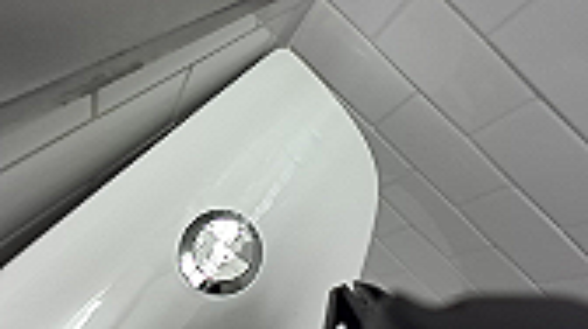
[INFO] the chrome flush button - width (cm): 6
[INFO] the chrome flush button distance to camera (cm): 22
